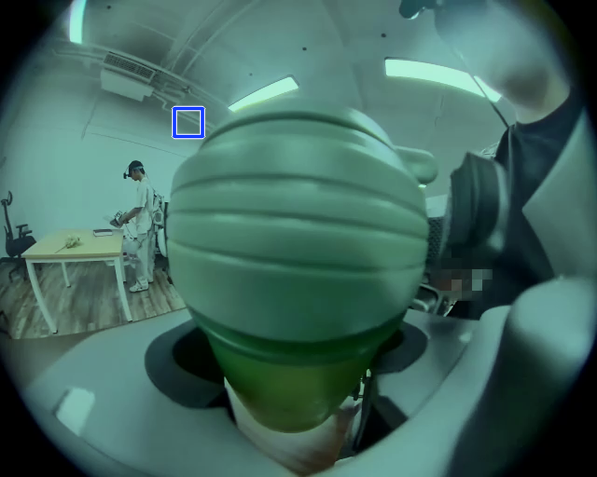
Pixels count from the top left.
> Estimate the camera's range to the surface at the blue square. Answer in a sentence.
It's about 1.99 m away.
